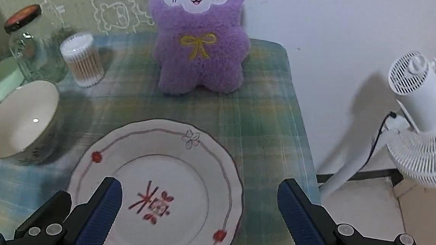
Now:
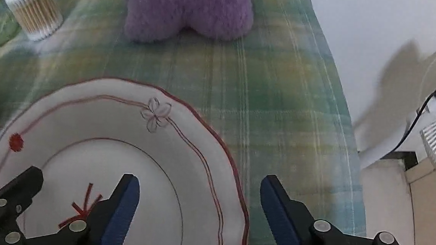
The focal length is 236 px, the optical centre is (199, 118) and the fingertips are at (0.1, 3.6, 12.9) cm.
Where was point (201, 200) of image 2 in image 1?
[218, 182]
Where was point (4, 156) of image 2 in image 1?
[88, 165]
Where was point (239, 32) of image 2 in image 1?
[234, 87]
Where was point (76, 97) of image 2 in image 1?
[138, 129]
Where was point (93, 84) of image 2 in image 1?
[149, 122]
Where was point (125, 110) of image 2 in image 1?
[171, 137]
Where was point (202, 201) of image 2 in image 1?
[219, 182]
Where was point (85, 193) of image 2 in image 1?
[146, 186]
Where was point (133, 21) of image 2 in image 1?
[166, 81]
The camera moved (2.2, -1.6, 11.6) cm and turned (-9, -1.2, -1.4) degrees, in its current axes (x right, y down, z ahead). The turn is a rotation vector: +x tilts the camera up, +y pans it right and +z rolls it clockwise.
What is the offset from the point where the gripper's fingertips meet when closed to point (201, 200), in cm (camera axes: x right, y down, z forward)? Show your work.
Match in image 1: (218, 182)
Lens distortion: small
Without the rotation = (218, 182) rotated by (9, 1.2, 1.4) degrees = (221, 144)
Shift in y = 144 − 200 = -56 px
Pixels from centre = 144 − 118 = 26 px
Depth = (focal length × move down − pixels from centre × move ahead) / shift = (236 × (-1.6) − 26 × 11.6) / (-56) = (-377.6 − 301.6) / (-56) = -679.2 / (-56) = 12.1 cm
Right of the camera ≈ 0.1 cm
Down from the camera ≈ 4.4 cm
From the fingertips = (right, down, depth) − fingertips = (0.1, 4.4, 12.1) − (0.1, 3.6, 12.9) = (0.0, 0.8, -0.8) cm
If I closed now, would that point be between the fingertips? yes
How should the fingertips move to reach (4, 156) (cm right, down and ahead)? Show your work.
Match in image 1: (88, 165)
Lens distortion: too large to triangulate
Depth ≈ 12.3 cm
Right of the camera ≈ -13.7 cm
Down from the camera ≈ 2.7 cm
From the fingertips = (right, down, depth) − fingertips = (-13.7, 2.7, 12.3) − (0.1, 3.6, 12.9) = (-13.8, -0.9, -0.6) cm
If I closed now, would that point be between the fingertips? no
